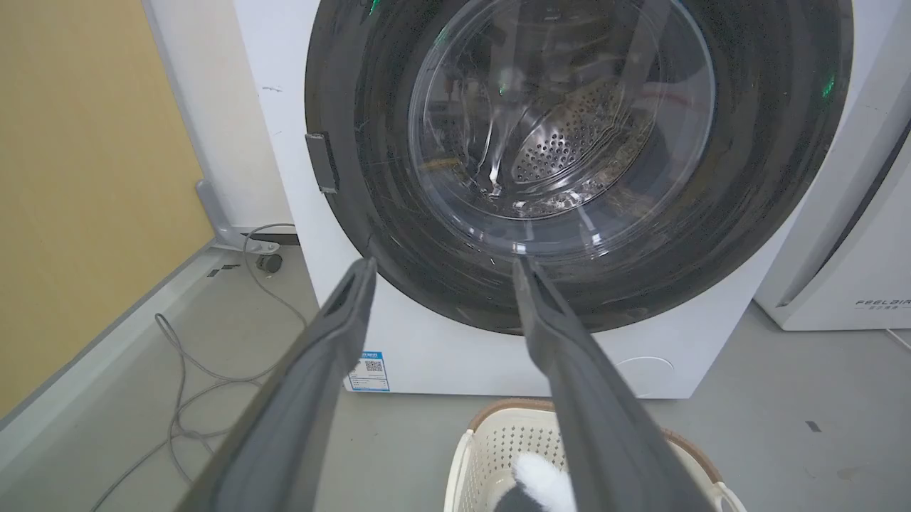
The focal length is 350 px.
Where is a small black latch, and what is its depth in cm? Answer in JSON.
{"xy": [317, 139], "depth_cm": 32.8}
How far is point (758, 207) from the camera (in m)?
0.335
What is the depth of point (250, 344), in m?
0.765
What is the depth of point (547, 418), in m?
0.458
